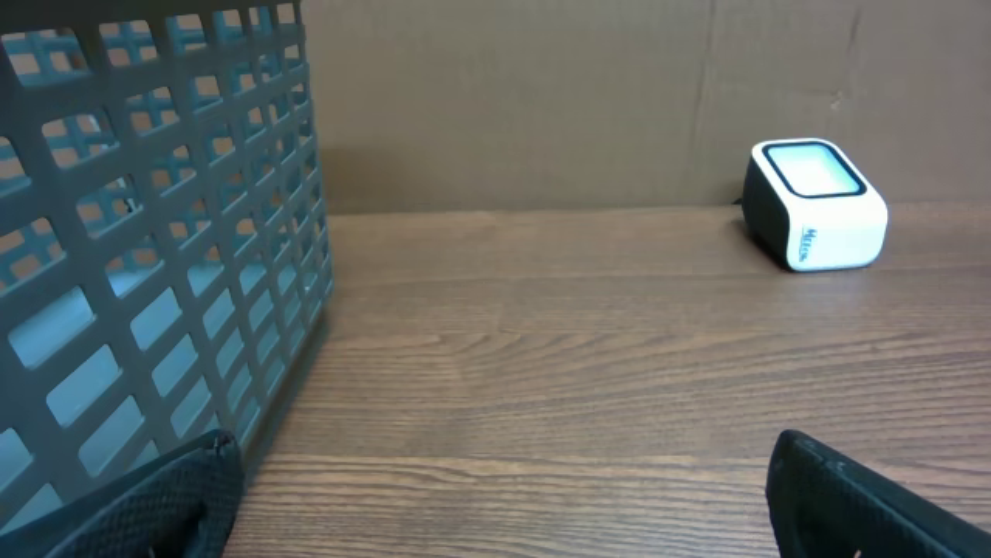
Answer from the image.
Seen from the camera, the grey basket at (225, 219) lies at a depth of 9 inches.
The lateral shift required before the jaws line up with the grey basket is 5 inches left.
